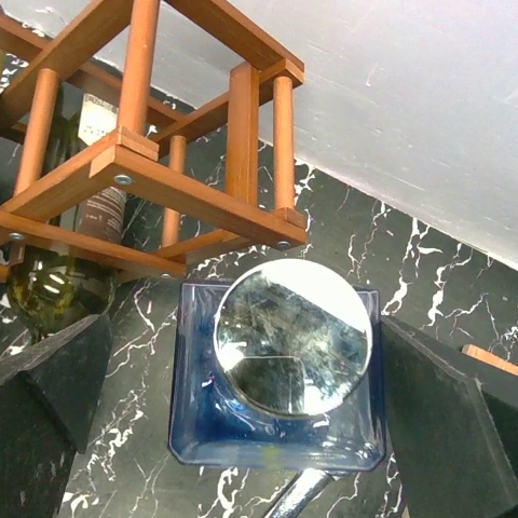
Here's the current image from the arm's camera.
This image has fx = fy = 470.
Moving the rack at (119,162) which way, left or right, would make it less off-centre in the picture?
Right.

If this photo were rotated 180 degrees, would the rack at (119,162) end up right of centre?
Yes.

